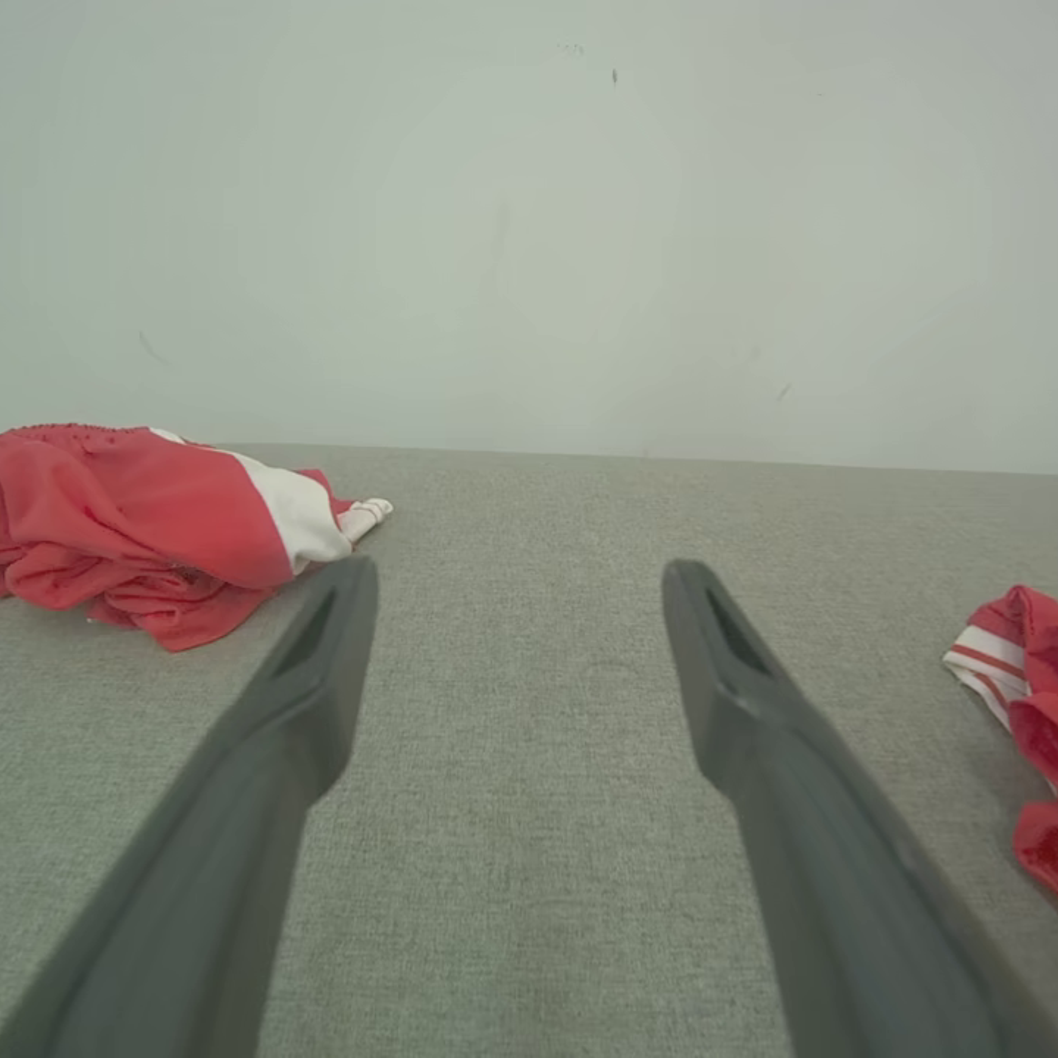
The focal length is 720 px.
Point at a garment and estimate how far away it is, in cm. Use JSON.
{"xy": [135, 523], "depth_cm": 29.0}
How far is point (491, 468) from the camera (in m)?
0.470
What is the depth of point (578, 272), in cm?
61.6
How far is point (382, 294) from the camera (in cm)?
63.1
